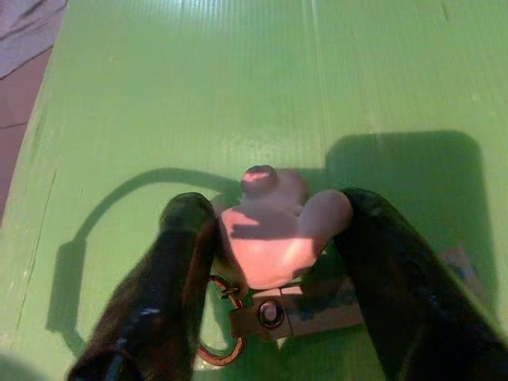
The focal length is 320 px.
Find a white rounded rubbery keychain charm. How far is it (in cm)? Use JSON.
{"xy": [278, 232], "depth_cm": 8.9}
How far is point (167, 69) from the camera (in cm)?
14.3
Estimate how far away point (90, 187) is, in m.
0.13
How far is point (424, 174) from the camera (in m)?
0.11
